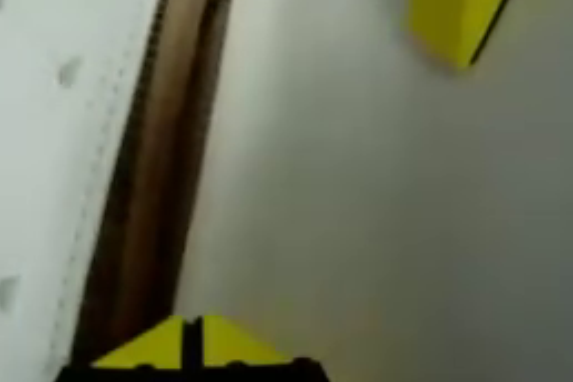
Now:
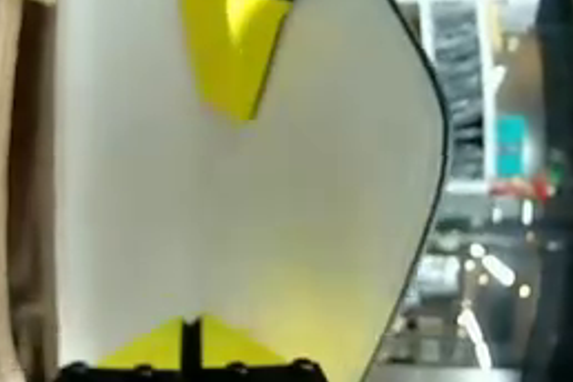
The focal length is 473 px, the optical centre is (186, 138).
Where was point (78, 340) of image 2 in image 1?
hidden
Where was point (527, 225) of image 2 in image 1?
out of view
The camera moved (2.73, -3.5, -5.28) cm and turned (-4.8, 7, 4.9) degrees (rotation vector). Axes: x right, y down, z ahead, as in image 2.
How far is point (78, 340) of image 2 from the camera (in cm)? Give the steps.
Match in image 1: hidden, so can't triangulate
Depth ~ 15.5 cm
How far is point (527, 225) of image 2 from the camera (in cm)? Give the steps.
Match in image 1: out of view, so can't triangulate
Depth ~ 285.6 cm
